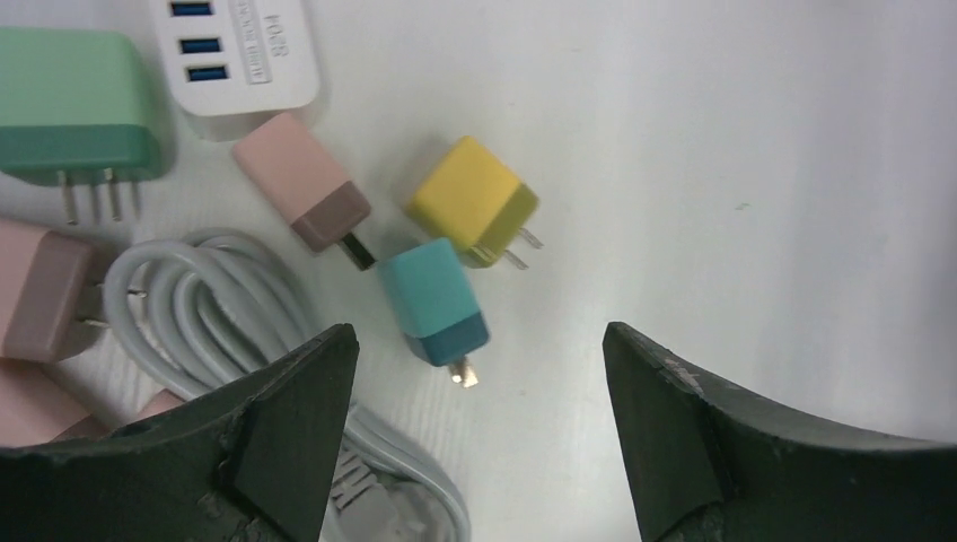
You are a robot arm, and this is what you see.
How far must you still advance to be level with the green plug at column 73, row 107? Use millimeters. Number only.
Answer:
59
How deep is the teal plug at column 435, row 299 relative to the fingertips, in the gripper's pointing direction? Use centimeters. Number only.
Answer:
2.9
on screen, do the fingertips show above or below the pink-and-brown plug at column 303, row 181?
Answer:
below
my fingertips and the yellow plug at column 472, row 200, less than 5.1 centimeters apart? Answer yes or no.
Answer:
no
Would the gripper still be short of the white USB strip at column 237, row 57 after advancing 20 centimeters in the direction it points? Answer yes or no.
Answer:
no
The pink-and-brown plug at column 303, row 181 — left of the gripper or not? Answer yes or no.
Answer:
yes
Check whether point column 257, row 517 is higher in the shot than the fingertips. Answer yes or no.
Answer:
no
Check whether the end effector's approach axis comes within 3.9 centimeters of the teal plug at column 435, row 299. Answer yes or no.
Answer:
yes
